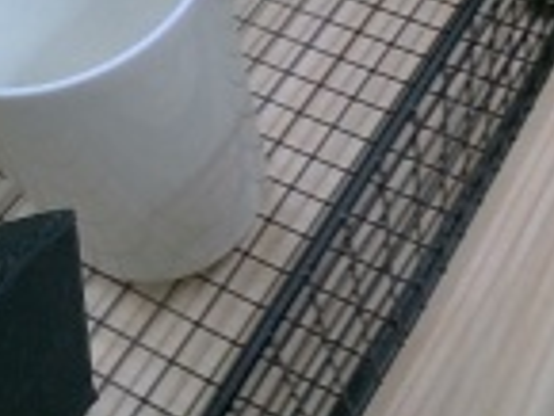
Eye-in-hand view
Comparing pixel column 127, row 379 with pixel column 215, row 85, the object at greater depth is pixel column 127, row 379.
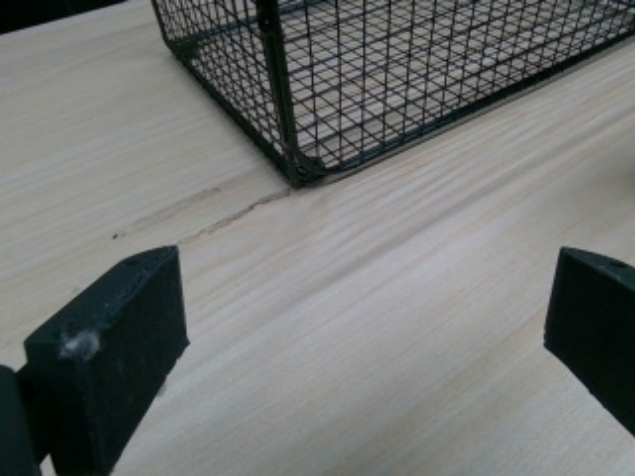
Comparing pixel column 324, row 139 with pixel column 92, row 256, the object at greater depth is pixel column 324, row 139.
